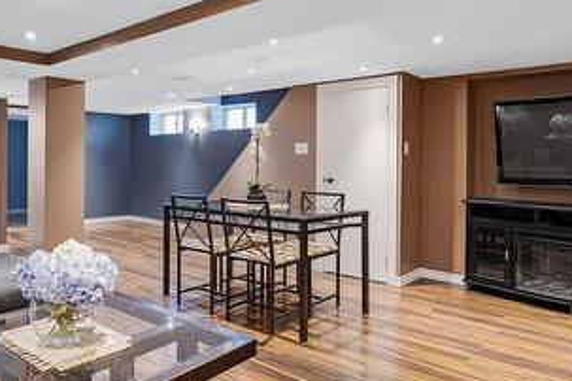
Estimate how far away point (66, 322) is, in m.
1.75
